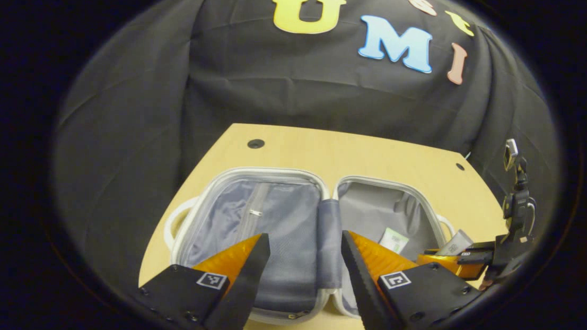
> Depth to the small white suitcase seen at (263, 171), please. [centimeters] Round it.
35
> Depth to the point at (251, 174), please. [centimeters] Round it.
35
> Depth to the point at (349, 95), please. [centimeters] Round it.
71
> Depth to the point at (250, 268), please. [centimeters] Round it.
9
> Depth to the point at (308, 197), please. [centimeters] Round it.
32
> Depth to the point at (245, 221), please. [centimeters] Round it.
28
